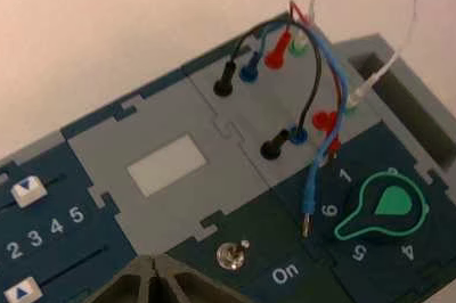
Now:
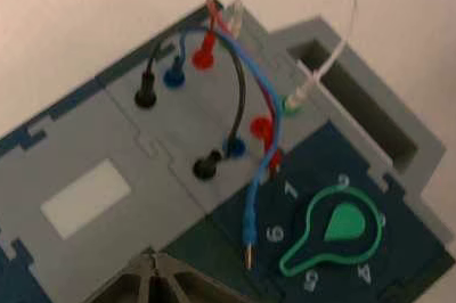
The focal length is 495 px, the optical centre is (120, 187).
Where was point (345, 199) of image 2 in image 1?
[395, 183]
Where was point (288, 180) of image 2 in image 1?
[343, 168]
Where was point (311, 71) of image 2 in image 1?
[366, 82]
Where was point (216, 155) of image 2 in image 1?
[281, 139]
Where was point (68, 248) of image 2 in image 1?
[150, 204]
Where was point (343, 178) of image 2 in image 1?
[392, 169]
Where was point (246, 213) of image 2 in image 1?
[307, 186]
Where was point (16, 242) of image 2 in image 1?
[105, 194]
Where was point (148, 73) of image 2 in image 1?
[232, 63]
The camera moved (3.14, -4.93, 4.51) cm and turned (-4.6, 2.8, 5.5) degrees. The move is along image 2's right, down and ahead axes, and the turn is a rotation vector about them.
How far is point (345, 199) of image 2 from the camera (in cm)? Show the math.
In image 1: (395, 183)
Lens distortion: small
Corrected for the turn = (395, 183) rotated by (4.6, -2.8, -5.5) degrees = (362, 119)
Shift in y = 119 - 199 = -80 px
Pixels from centre = 119 - 187 = -68 px
Depth = (focal length × move down - pixels from centre × move ahead) / shift = (495 × (-4.93) - (-68) × 4.51) / (-80) = (-2440.35 - (-306.68)) / (-80) = -2133.67 / (-80) = 26.7 cm
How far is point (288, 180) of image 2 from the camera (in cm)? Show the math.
In image 1: (343, 168)
Lens distortion: small
Corrected for the turn = (343, 168) rotated by (4.6, -2.8, -5.5) degrees = (311, 109)
Shift in y = 109 - 180 = -71 px
Pixels from centre = 109 - 187 = -78 px
Depth = (focal length × move down - pixels from centre × move ahead) / shift = (495 × (-4.93) - (-78) × 4.51) / (-71) = (-2440.35 - (-351.78)) / (-71) = -2088.57 / (-71) = 29.4 cm
